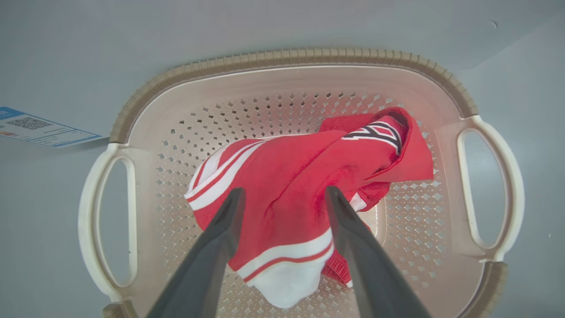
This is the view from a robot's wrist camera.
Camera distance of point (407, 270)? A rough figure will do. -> 18cm.
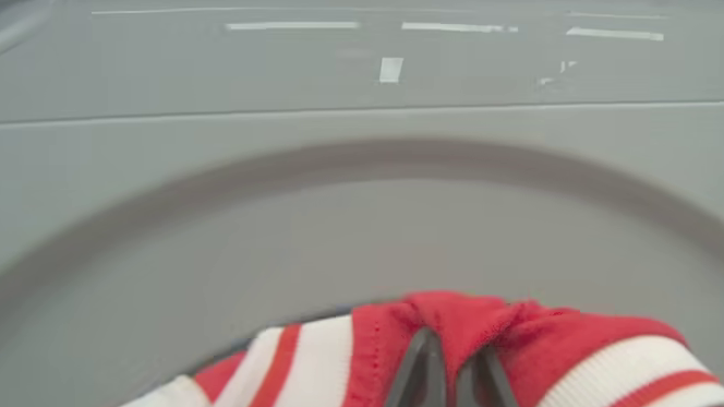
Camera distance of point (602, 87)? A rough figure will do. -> 18cm.
